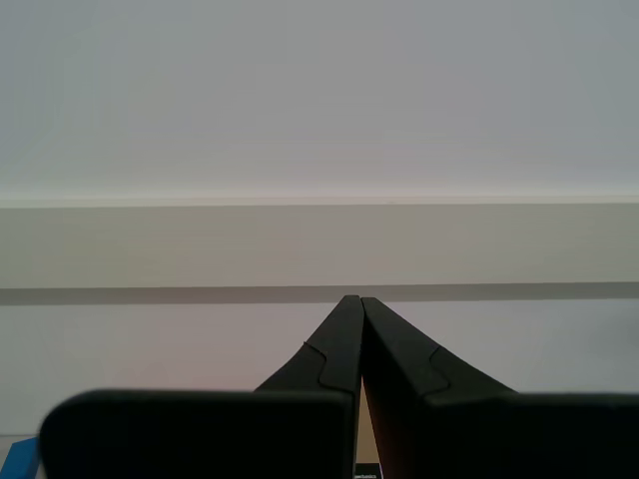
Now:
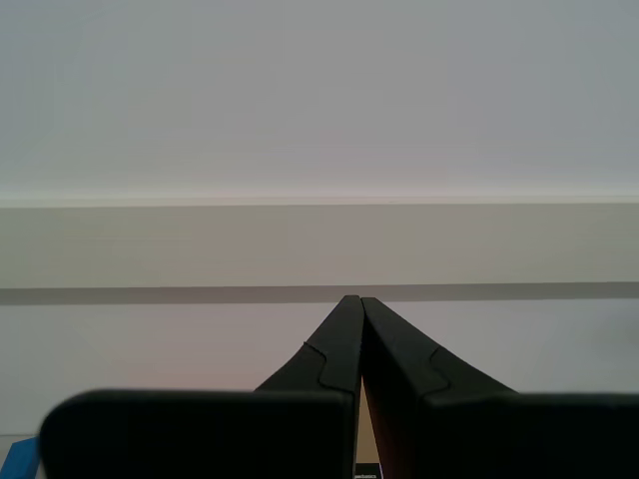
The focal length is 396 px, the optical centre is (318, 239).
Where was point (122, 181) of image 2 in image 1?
[115, 171]
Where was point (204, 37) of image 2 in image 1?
[196, 22]
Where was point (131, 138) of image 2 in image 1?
[123, 127]
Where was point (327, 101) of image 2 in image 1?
[323, 87]
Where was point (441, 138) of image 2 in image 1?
[438, 124]
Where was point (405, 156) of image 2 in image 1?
[402, 143]
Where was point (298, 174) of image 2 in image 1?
[293, 162]
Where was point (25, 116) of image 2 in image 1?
[15, 105]
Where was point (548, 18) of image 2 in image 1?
[547, 0]
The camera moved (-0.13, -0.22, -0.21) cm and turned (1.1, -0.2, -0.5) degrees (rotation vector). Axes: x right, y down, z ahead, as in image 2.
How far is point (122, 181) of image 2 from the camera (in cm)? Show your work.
Same point in image 1: (115, 171)
Lens distortion: small
Corrected for the turn = (115, 171) rotated by (-1.1, 0.2, 0.5) degrees = (118, 177)
Disparity in x = 118 − 122 = -4 px, too small to triangulate
Depth by eye ≈ 24.6 cm
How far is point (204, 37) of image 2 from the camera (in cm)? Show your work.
Same point in image 1: (196, 22)
Lens distortion: small
Corrected for the turn = (196, 22) rotated by (-1.1, 0.2, 0.5) degrees = (201, 31)
Disparity in y = 31 − 37 = -6 px, too small to triangulate
Depth by eye ≈ 20.4 cm
